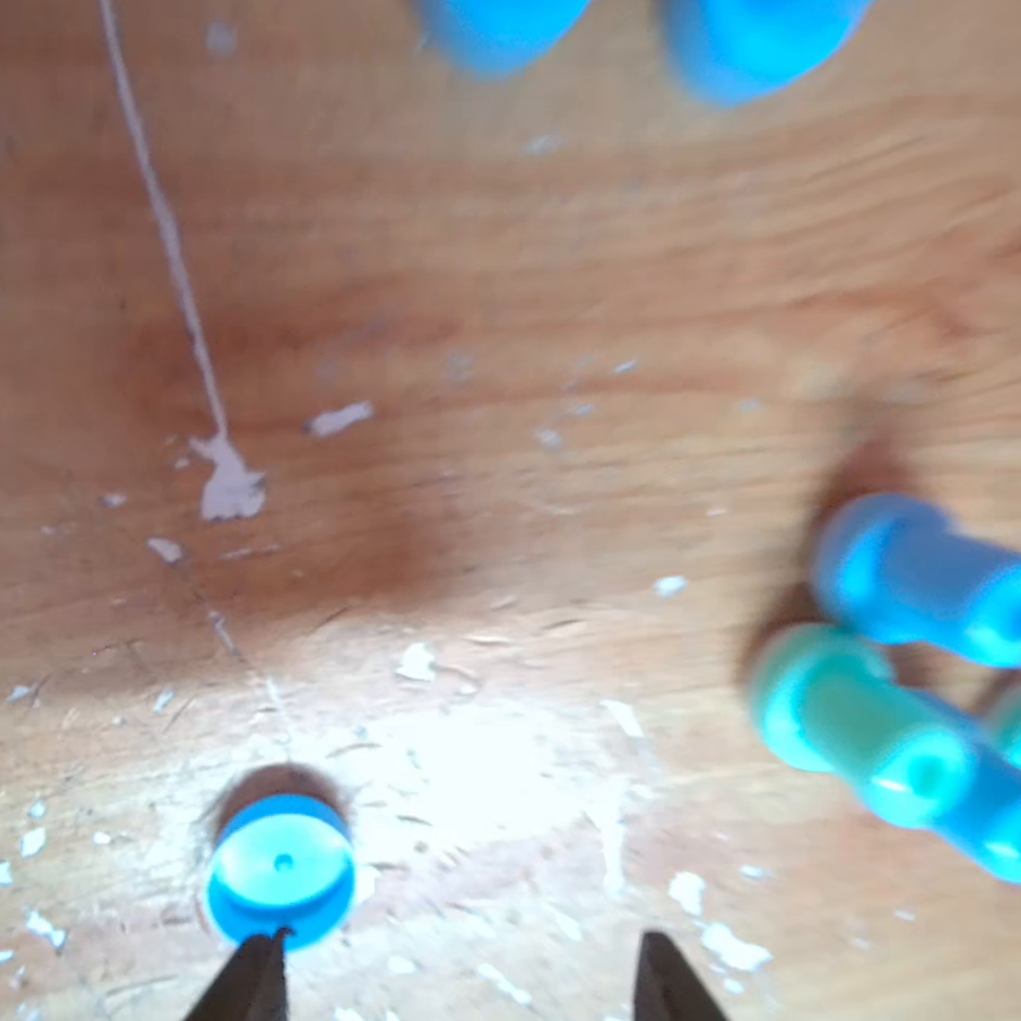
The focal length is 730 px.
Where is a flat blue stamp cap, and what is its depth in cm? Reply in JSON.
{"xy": [281, 873], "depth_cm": 13.4}
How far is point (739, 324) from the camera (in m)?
0.131
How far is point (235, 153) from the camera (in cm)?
10.8
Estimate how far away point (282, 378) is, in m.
0.117
